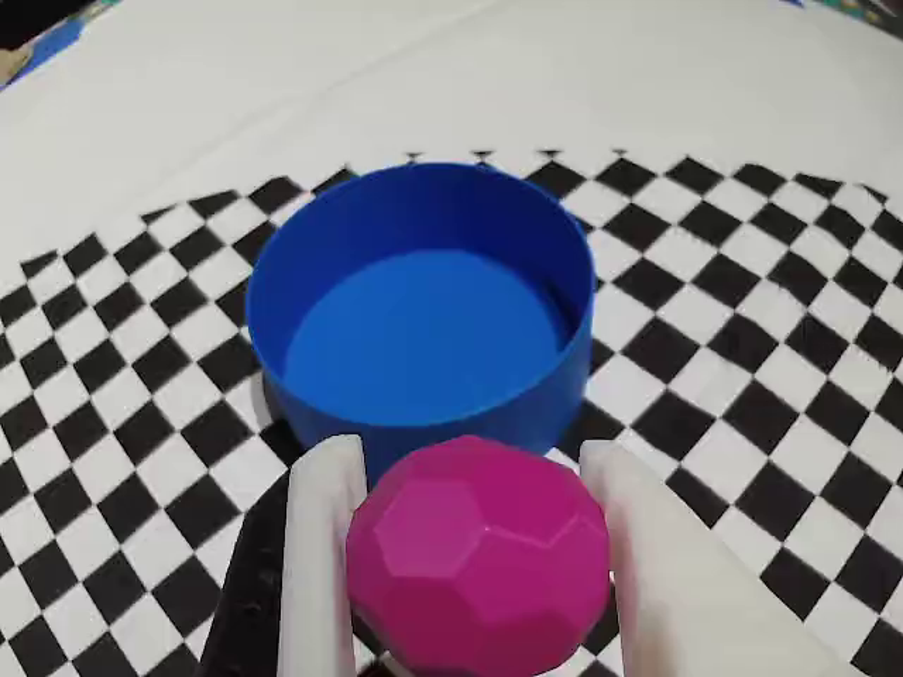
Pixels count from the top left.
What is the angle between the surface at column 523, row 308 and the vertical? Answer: approximately 90°
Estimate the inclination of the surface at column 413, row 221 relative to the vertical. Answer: approximately 1°
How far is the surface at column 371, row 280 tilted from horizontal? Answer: approximately 2°
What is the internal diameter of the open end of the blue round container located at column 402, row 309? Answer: approximately 9.8 cm
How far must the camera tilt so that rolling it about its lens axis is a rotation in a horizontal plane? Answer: approximately 38°
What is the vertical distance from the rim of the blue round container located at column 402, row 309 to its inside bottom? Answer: approximately 4.0 cm
